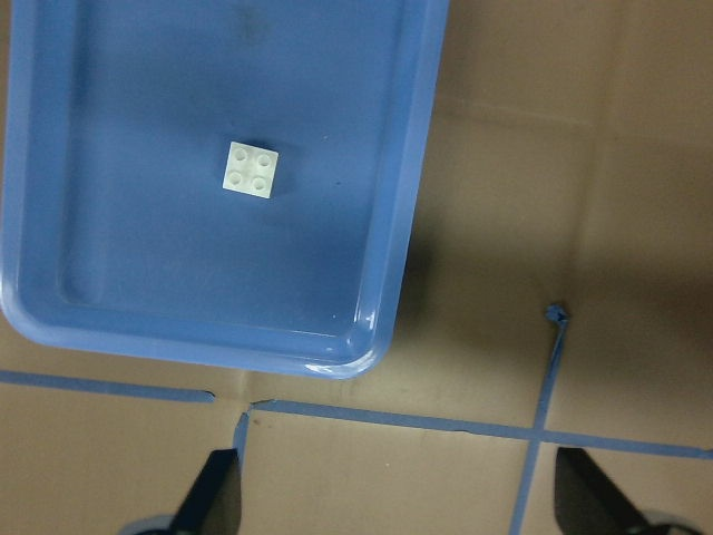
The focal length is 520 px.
Tell me the distance from the viewpoint to the surface at (65, 386).
approx. 40.3cm

i need the depth for the surface at (105, 263)
approx. 39.0cm

what is distance of the surface at (23, 509) to the camera
approx. 41.4cm

distance the surface at (13, 210) and the surface at (23, 509)
approx. 24.8cm

How far is the surface at (65, 386) away from the surface at (101, 79)?
approx. 23.5cm

Where along the depth axis is the surface at (101, 79), counting from the camera?
approx. 37.1cm

How far apart are the surface at (105, 263) and the surface at (370, 49) in real space, point to point?
approx. 25.7cm

For this image, determine the depth of the surface at (370, 49).
approx. 38.5cm

